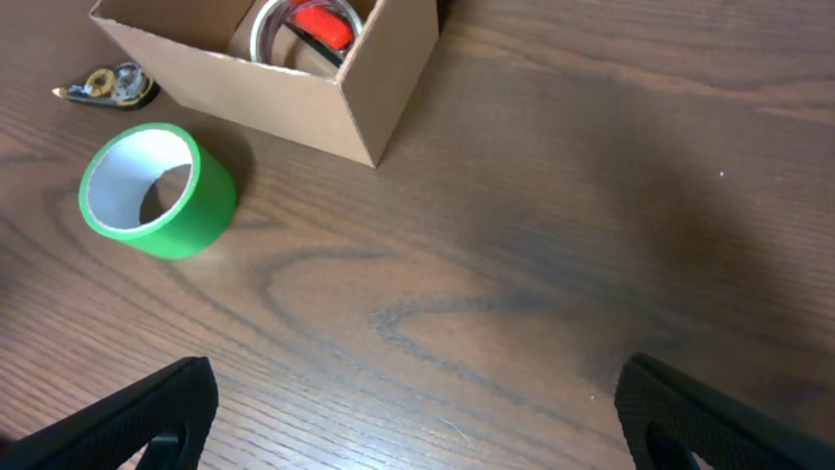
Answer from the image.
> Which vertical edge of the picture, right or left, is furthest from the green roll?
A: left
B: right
B
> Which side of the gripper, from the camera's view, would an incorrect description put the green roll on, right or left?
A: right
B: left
A
